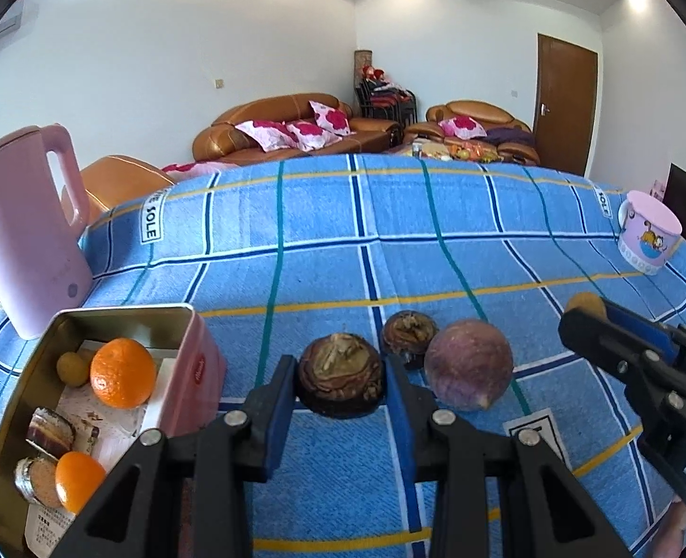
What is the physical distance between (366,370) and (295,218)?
0.20 m

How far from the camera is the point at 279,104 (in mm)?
2314

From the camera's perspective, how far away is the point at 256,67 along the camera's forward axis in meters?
2.16

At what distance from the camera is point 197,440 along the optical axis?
2.64 inches

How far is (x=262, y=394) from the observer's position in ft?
0.29

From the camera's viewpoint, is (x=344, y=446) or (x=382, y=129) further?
(x=382, y=129)

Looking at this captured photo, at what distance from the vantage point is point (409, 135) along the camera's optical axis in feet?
9.38

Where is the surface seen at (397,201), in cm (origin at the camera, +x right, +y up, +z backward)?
(5.5, 7.9, -28.3)

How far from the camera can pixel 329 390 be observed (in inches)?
3.93

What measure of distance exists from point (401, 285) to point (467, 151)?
1791 millimetres

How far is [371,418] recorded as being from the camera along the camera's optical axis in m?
0.14

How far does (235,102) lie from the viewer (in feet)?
7.03

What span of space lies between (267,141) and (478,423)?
210.8cm

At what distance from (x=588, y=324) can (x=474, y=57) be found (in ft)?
13.91

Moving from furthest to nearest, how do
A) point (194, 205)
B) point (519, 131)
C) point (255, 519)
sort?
1. point (519, 131)
2. point (194, 205)
3. point (255, 519)

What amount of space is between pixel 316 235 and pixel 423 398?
0.685ft

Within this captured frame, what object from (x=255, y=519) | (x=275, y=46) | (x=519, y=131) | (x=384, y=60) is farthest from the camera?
(x=384, y=60)

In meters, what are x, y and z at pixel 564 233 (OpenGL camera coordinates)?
(0.279, 0.061, -0.284)

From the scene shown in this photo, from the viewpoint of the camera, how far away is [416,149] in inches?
61.05

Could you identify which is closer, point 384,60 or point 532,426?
point 532,426

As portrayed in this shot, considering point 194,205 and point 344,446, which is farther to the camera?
point 194,205

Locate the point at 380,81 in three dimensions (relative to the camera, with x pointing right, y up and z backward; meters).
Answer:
(0.492, 2.570, -3.110)

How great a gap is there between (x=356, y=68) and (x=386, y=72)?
436mm
